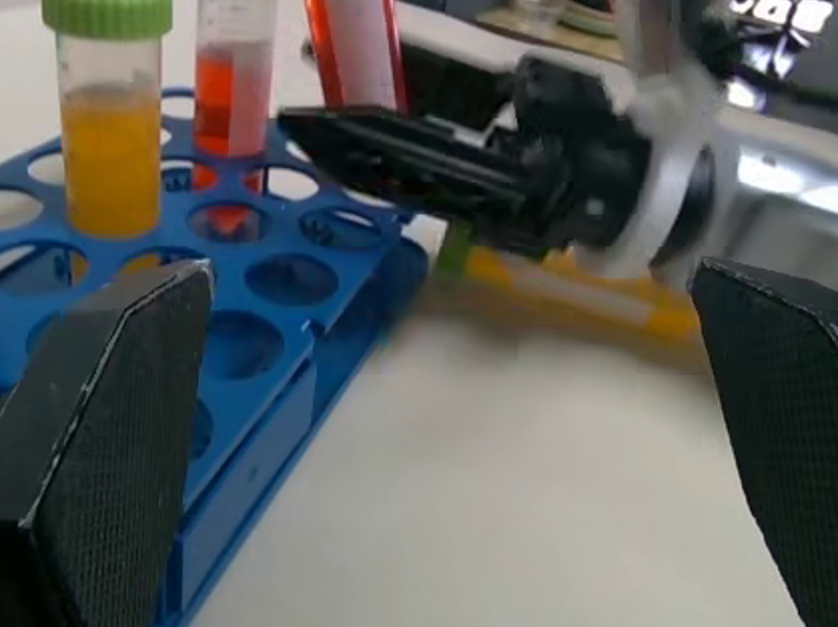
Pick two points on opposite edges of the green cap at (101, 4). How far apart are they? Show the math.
Actual size ≈ 3.4 cm
Edges: (43, 4), (171, 4)
Size in pixels = 171 - 43 = 128 px
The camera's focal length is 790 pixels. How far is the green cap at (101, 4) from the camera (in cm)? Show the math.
Depth = focal length × actual size / size in pixels = 790 × 3.4 / 128 = 21.0 cm
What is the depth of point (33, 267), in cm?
24.8
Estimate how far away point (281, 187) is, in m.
0.32
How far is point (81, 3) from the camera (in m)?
0.21
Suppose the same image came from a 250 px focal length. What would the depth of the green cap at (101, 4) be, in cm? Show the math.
Depth = focal length × actual size / size in pixels = 250 × 3.4 / 128 = 6.6 cm
